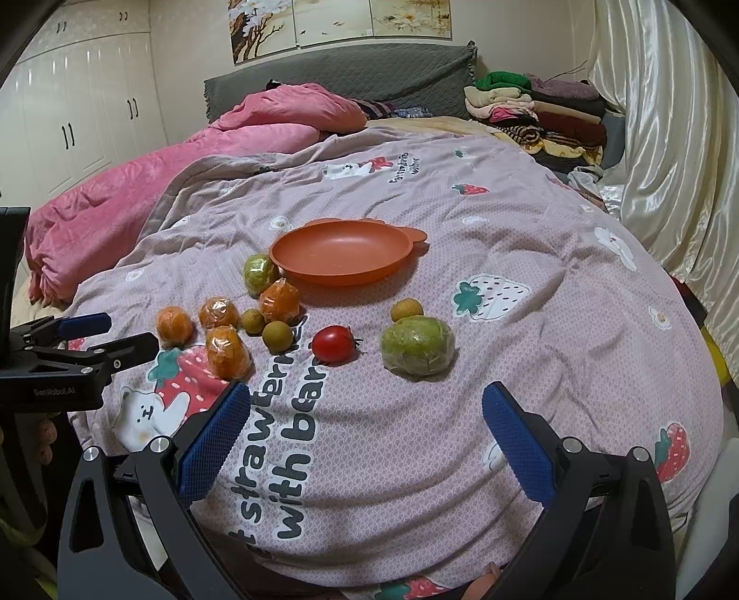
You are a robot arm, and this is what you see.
The empty orange dish located at column 342, row 255 has a depth from the camera of 318 millimetres.
Looking at the spot at column 276, row 78 and the spot at column 271, row 475, what sits nearer the lens is the spot at column 271, row 475.
In camera coordinates, the spot at column 340, row 393 has a depth of 191 millimetres.
The spot at column 224, row 167 is at a depth of 501 millimetres.
The depth of the spot at column 291, row 487 is 144 millimetres.
A string stretched from the empty orange dish located at column 342, row 255 to the spot at column 224, row 167 would measure 401 millimetres.
Along the camera's viewing axis, the spot at column 195, row 152 is 508 millimetres out.
